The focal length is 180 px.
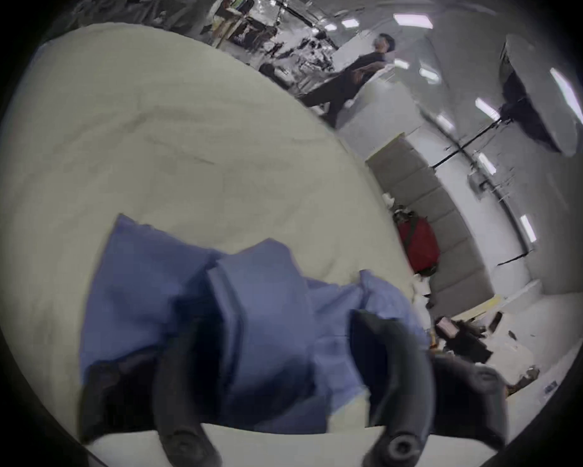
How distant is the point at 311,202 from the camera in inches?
10.08

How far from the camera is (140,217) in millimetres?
88

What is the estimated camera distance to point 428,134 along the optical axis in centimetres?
519.2

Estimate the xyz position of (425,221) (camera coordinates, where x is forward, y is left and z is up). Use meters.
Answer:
(0.683, -0.623, 0.058)

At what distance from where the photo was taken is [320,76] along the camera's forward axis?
8.075 ft

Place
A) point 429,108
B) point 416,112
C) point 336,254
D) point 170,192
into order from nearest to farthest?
point 170,192
point 336,254
point 416,112
point 429,108

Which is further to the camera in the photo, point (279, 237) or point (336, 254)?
point (336, 254)

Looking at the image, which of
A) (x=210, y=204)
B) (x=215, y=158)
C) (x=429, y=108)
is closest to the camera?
(x=210, y=204)

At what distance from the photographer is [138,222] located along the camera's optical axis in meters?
0.09

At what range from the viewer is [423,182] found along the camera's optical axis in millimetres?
788

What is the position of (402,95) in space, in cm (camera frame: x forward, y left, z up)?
(201.8, -184.7, 231.9)

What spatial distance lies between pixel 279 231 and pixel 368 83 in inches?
164.99

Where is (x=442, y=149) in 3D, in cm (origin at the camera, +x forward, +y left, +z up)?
(465.9, -568.9, 320.7)

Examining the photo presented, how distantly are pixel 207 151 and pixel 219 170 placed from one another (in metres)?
0.03

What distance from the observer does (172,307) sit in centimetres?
7.7

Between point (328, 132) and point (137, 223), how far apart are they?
82.3cm

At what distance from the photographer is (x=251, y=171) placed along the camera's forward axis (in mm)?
190

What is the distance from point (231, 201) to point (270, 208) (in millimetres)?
46

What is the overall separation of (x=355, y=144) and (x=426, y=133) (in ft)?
18.43

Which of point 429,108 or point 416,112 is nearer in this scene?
point 416,112

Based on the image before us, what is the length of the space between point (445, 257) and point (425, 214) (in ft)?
0.80

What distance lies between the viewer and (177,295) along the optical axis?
0.268 ft

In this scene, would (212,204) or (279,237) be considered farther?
(279,237)
